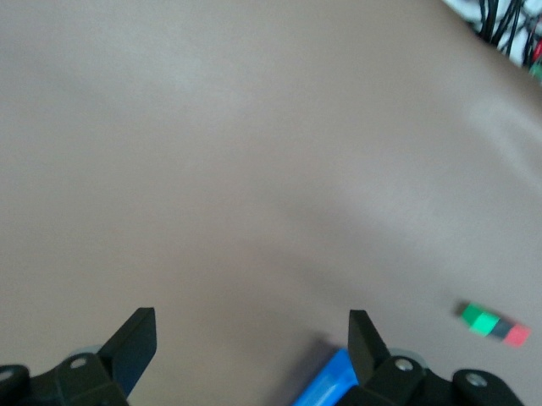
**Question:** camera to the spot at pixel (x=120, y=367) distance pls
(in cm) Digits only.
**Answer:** 11.8

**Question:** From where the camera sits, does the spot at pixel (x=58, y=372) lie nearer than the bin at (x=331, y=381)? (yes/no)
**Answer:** yes

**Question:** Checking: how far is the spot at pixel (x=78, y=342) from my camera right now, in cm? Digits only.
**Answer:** 55.4

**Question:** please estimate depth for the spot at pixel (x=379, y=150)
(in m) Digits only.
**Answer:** 0.516

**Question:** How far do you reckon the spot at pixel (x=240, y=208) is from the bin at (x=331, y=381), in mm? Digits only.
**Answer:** 326

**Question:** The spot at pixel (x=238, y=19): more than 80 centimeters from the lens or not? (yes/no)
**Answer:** no

